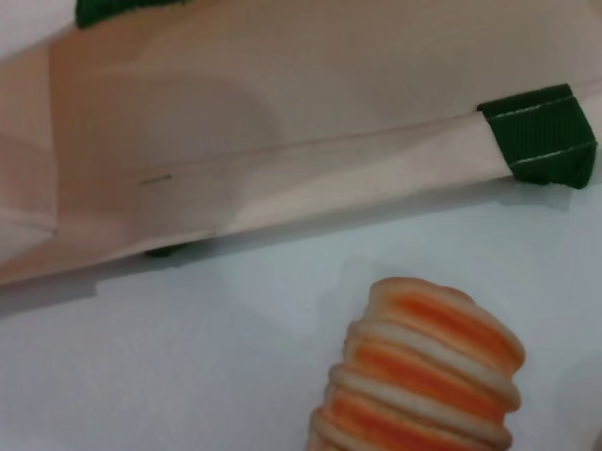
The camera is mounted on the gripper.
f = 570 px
How far does the point at (387, 187) lie from the point of view of this shot, in centimetres?
Answer: Roughly 21.7 cm.
Distance of the point at (545, 235) from the lens, in centimetres?
Answer: Roughly 23.4 cm.
Which is the more faraway one, the point at (495, 39) or the point at (54, 235)?
Answer: The point at (495, 39).
How far from the camera would you say the point at (323, 203) is, in centimetres?
Answer: The depth is 21.2 cm.
Depth reading at the point at (106, 330), in centimetres?
Answer: It's roughly 19.7 cm from the lens.
how far is it the point at (387, 187) to the point at (106, 330)
Use centimetres.
Answer: ~11.3 cm
Range to the point at (336, 113), in centimetres?
Answer: 23.1 cm or so.
